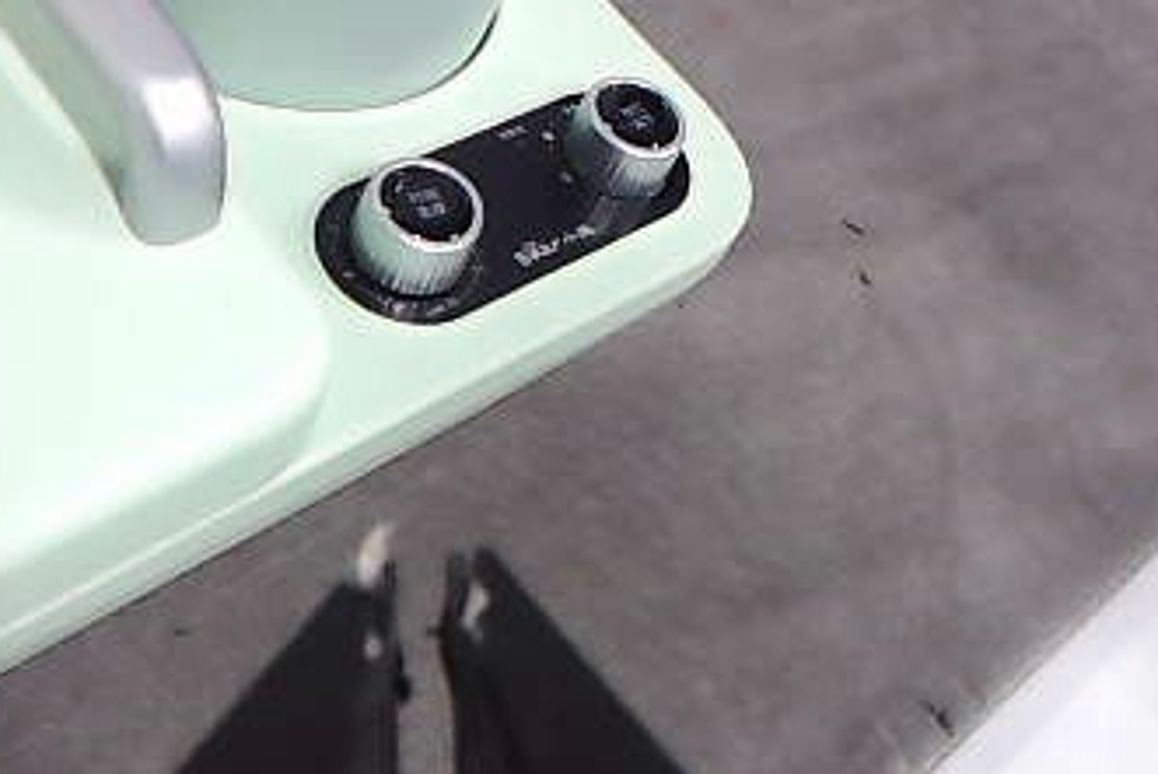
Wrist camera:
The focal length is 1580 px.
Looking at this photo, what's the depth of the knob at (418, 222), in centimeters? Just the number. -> 41.6
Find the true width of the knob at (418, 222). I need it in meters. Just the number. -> 0.031
